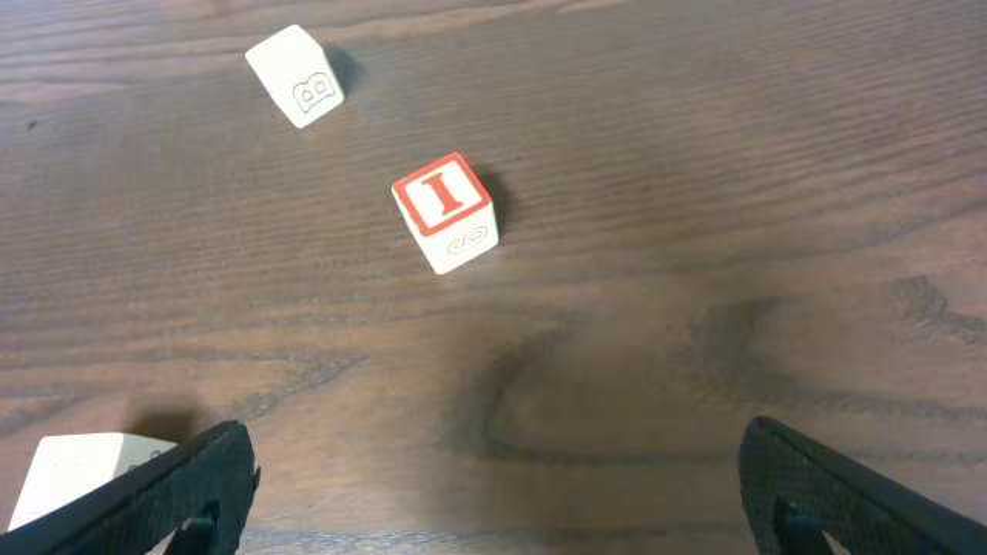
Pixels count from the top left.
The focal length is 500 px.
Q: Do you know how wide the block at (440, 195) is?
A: Approx. 3.1 centimeters.
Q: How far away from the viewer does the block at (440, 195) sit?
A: Approx. 18.9 centimeters.
